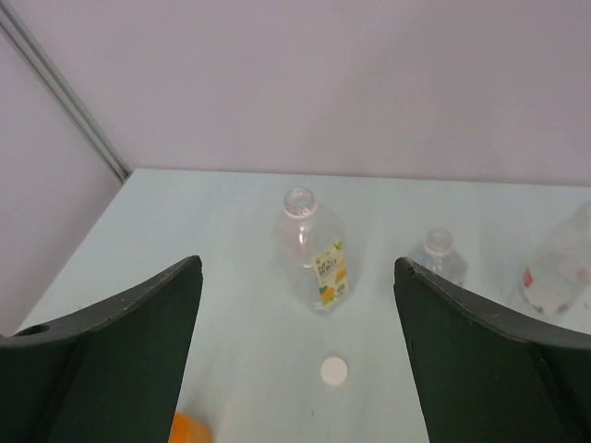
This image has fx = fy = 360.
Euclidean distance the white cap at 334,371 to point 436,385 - 43.3 cm
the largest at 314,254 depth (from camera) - 44.2 cm
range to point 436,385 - 10.3 cm
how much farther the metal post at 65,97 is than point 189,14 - 19.7 cm
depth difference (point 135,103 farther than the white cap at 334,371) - 24.8 cm
